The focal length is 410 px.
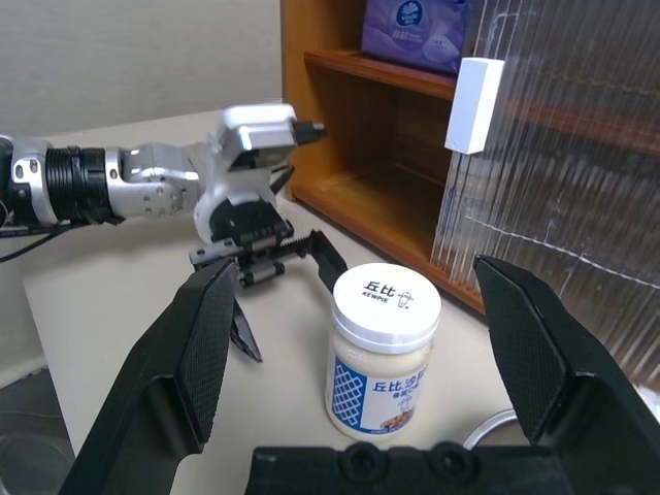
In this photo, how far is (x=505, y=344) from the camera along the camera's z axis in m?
0.090

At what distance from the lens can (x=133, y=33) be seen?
2.738 ft

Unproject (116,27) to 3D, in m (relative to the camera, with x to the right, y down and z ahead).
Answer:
(-0.418, -0.441, 0.815)

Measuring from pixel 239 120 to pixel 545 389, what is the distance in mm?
204

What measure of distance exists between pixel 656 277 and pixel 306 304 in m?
0.226

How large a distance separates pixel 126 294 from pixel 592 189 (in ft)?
1.109

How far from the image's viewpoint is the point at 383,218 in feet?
1.325

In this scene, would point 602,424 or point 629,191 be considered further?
point 629,191

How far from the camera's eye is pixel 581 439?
0.069m

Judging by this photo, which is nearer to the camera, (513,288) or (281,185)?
(513,288)

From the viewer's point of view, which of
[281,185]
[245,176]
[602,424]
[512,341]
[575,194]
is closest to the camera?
[602,424]

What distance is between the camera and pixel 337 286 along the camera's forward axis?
0.216 meters

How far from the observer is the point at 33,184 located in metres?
0.288

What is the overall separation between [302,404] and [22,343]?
1061mm

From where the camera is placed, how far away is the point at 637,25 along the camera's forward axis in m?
0.194

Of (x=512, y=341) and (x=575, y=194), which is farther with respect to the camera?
(x=575, y=194)

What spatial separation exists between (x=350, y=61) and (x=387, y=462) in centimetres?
34.6

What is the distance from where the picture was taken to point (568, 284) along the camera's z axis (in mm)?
257

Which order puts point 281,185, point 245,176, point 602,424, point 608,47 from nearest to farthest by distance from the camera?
point 602,424, point 608,47, point 245,176, point 281,185

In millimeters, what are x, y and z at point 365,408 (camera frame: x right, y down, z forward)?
(22, 87, 218)

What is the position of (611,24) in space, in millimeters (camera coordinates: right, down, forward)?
(143, -110, 201)

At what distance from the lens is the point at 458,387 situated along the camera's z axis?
26.9 centimetres

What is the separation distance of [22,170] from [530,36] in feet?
1.122
